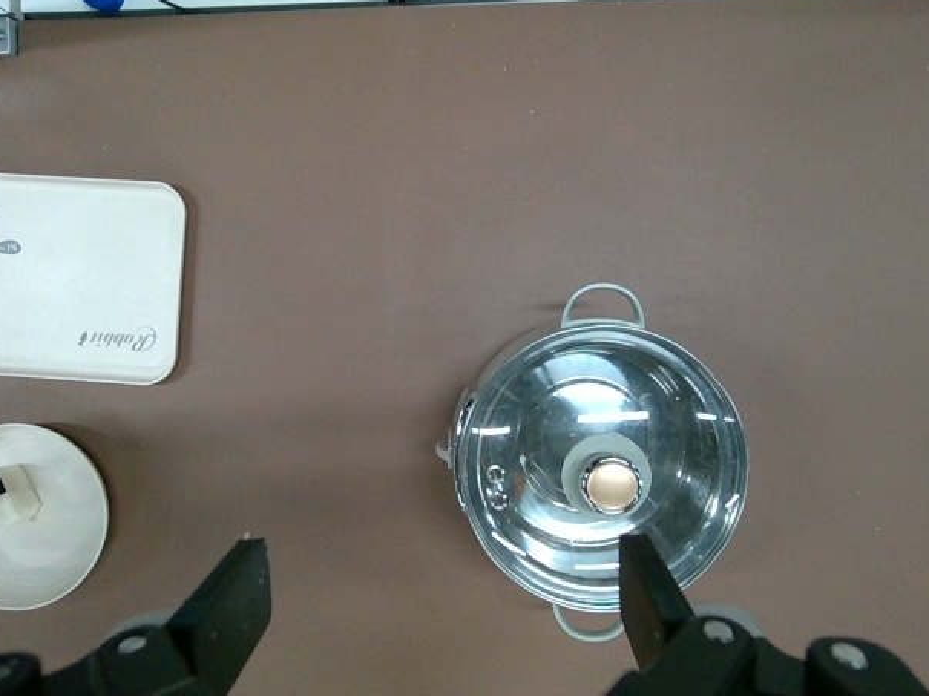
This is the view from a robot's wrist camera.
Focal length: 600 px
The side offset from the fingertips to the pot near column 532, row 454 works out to 0.064 m right.
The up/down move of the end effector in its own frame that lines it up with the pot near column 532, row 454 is 0.115 m down.
